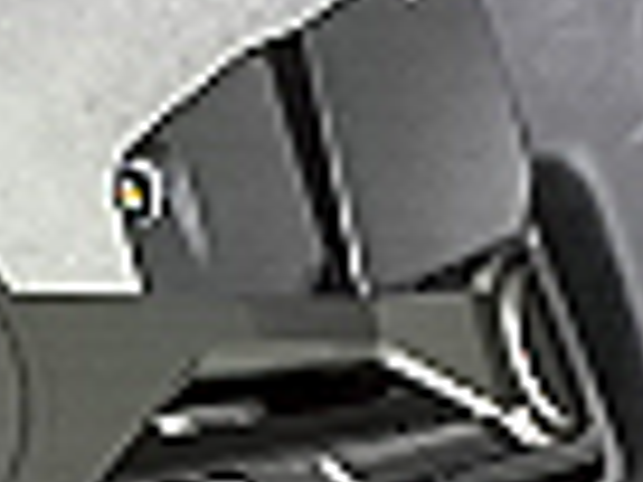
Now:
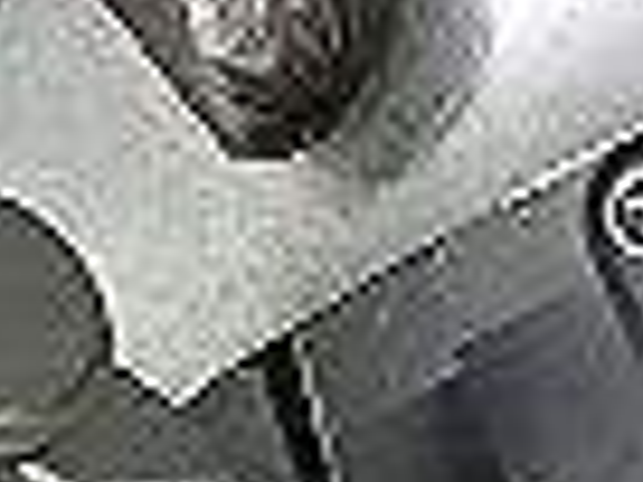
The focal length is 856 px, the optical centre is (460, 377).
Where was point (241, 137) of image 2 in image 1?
out of view
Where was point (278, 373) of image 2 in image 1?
[287, 71]
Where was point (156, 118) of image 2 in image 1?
out of view
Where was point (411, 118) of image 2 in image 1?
out of view
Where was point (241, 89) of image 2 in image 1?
out of view
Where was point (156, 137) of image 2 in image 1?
out of view
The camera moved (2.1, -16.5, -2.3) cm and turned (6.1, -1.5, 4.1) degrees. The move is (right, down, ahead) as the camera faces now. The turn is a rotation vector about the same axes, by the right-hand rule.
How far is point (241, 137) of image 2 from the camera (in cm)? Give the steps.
Match in image 1: out of view, so can't triangulate
Depth by eye ≈ 79.6 cm
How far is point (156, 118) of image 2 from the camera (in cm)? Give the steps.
Match in image 1: out of view, so can't triangulate
Depth by eye ≈ 108.4 cm
